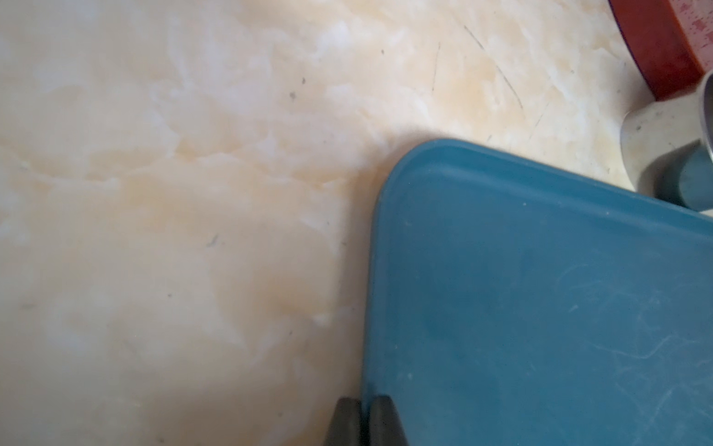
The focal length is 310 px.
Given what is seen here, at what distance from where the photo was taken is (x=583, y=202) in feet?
0.49

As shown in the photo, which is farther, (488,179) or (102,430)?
(488,179)

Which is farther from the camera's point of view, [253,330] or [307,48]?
[307,48]

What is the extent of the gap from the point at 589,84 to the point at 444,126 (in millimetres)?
114

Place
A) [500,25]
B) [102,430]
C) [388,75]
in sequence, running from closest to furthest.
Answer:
[102,430] → [388,75] → [500,25]

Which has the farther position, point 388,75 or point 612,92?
point 612,92

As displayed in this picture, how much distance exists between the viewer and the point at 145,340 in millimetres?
82

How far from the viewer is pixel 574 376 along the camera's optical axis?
4.82 inches

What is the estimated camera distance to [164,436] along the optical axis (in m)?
0.08

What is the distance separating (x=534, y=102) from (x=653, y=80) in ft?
0.37

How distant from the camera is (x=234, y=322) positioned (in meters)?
0.09

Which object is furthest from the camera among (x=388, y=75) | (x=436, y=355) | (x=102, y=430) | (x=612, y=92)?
(x=612, y=92)

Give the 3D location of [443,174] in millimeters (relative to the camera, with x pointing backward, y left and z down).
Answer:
(-128, -36, -19)

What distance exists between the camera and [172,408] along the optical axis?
0.08m

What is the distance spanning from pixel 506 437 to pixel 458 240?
0.07 m

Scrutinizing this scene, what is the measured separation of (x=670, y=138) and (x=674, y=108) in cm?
1.6

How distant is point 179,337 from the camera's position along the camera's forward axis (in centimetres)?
8.5

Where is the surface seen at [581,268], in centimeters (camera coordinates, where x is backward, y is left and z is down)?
(-13.9, -10.3, 2.0)

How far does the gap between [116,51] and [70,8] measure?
0.01 meters

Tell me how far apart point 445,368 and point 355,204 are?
63 mm

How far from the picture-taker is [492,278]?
0.12 m

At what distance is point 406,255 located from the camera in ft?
0.37

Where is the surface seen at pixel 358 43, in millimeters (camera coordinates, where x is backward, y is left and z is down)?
(-128, -1, -67)
